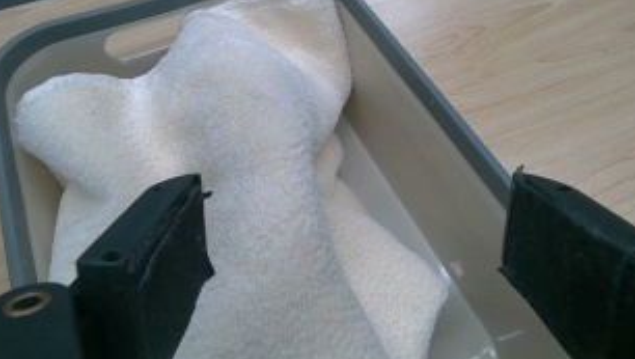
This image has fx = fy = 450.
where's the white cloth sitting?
The white cloth is inside the beige bin with the grey rim.
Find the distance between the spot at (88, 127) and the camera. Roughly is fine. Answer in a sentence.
The camera sees the spot at (88, 127) at a depth of 8 inches.
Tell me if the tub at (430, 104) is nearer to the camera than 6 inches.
Nope.
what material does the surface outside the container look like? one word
Wood
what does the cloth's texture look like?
It has a fuzzy, looped terry-like texture.
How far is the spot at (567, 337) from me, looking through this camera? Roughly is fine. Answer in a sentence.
The estimated depth of the spot at (567, 337) from the camera is 3 inches.
